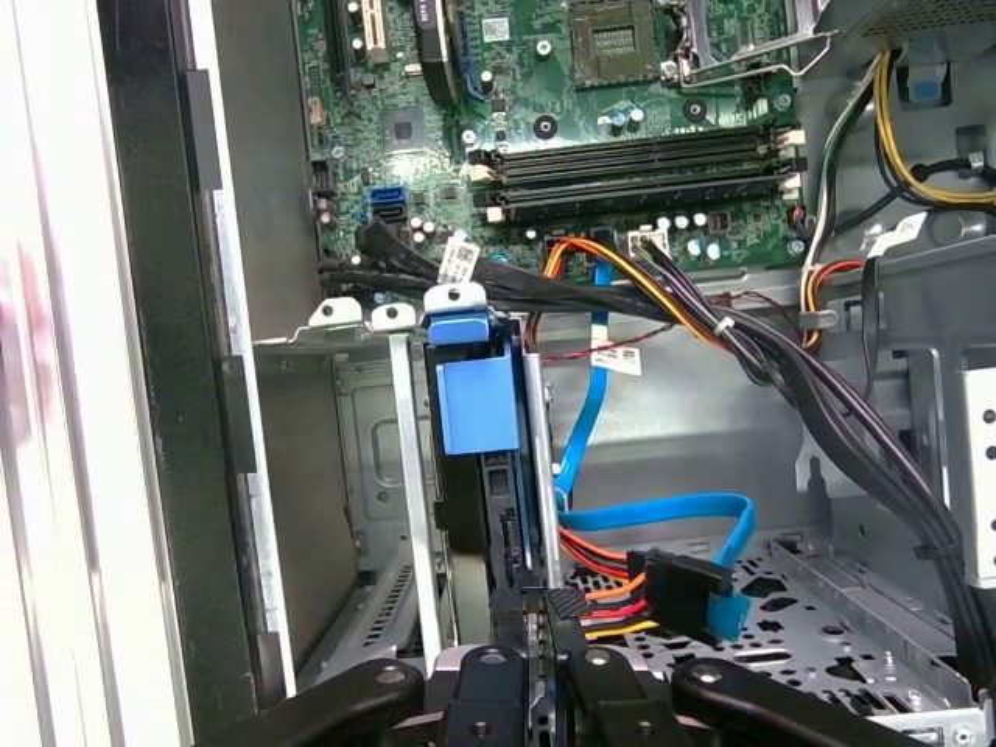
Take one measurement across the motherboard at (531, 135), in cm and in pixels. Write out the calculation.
True size ~ 24.0 cm
Opposite edges: (307, 135), (799, 135)
Size in the image = 799 - 307 = 492 px
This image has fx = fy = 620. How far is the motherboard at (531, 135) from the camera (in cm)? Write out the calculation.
Depth = focal length * true size / size in the image = 620 * 24.0 / 492 = 30.2 cm
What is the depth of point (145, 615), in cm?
34.6
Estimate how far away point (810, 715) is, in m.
0.09
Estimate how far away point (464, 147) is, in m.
0.31
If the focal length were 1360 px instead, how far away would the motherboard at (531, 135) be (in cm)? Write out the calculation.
Depth = focal length * true size / size in the image = 1360 * 24.0 / 492 = 66.3 cm
